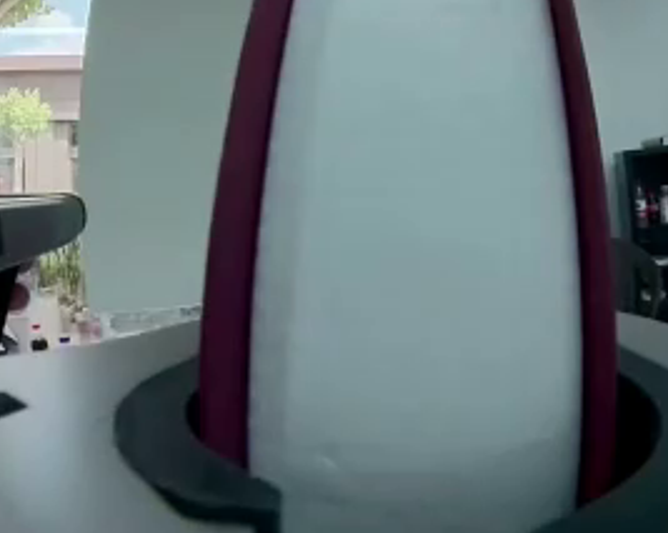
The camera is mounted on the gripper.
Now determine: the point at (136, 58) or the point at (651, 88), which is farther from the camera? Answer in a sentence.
The farther one is the point at (651, 88).
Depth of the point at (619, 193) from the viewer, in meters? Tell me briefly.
1.61 m from the camera.
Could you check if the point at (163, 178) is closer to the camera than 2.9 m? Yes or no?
Yes.
